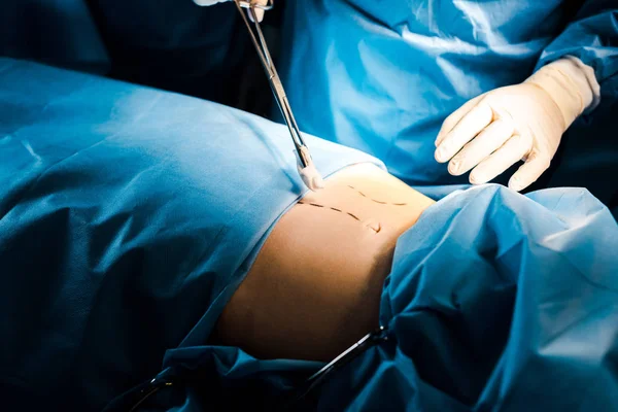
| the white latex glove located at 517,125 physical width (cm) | 11.6 |
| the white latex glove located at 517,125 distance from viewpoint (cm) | 74.5 |
